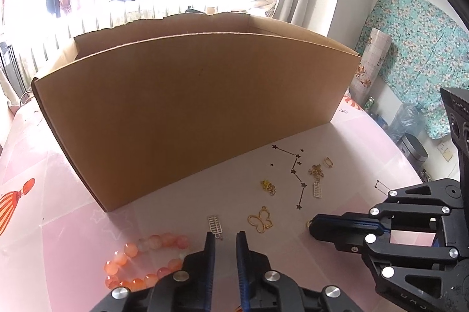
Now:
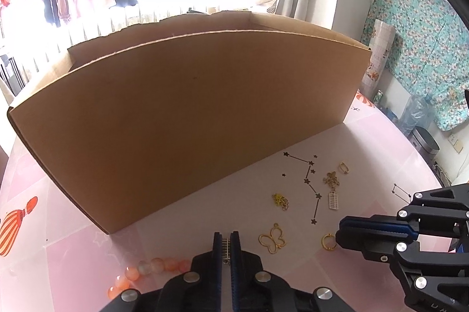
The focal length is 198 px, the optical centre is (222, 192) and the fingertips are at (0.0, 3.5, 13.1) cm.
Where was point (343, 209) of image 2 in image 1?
[326, 197]
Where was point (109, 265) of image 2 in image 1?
[106, 241]
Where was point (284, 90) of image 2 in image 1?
[276, 89]
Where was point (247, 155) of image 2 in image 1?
[239, 145]
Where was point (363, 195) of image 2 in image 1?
[346, 187]
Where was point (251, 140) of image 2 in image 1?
[244, 131]
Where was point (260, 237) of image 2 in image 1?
[249, 218]
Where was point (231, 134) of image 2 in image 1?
[226, 125]
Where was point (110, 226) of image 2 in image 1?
[109, 204]
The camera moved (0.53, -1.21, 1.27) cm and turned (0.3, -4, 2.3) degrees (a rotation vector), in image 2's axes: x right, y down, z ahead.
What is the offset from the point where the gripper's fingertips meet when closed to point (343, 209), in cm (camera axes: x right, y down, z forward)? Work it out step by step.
Match in image 1: (326, 197)
Lens distortion: too large to triangulate
Depth ≈ 14.4 cm
Right of the camera ≈ 10.2 cm
Down from the camera ≈ 1.4 cm
Offset = (right, down, depth) − fingertips = (10.2, 1.4, 14.4) − (0.0, 3.5, 13.1) = (10.2, -2.1, 1.3) cm
Is that point where the fingertips would close? no
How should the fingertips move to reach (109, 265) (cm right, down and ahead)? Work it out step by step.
Match in image 1: (106, 241)
Lens distortion: too large to triangulate
Depth ≈ 11.7 cm
Right of the camera ≈ -8.0 cm
Down from the camera ≈ 5.2 cm
Offset = (right, down, depth) − fingertips = (-8.0, 5.2, 11.7) − (0.0, 3.5, 13.1) = (-8.0, 1.7, -1.4) cm
Is that point where the fingertips would close? no
